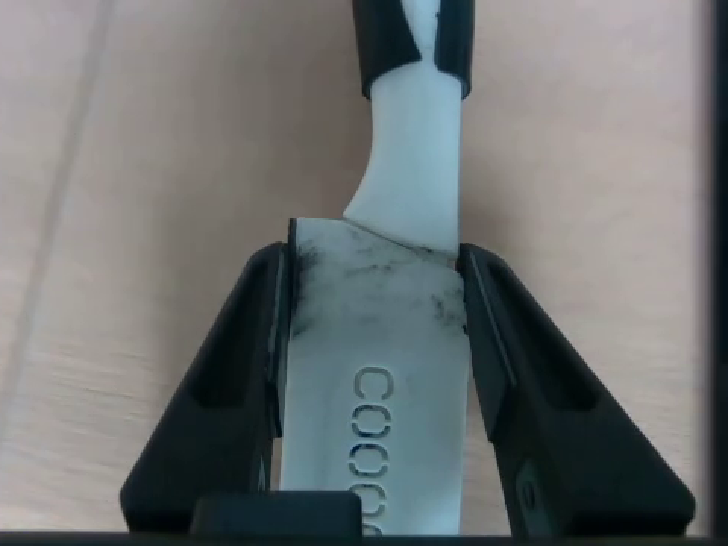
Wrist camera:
For this image, determine the depth of the ceramic knife @ [379, 351]. Roughly is fine. Write numbers in words.
=> five inches
quick q: the point at [64, 392] under 8.5 inches from the cam? Write 1 for yes and 0 for no.
=> 1
How far from the point at [64, 392] is the ceramic knife @ [379, 351]? Roughly is fine. Write numbers in words.
=> four inches
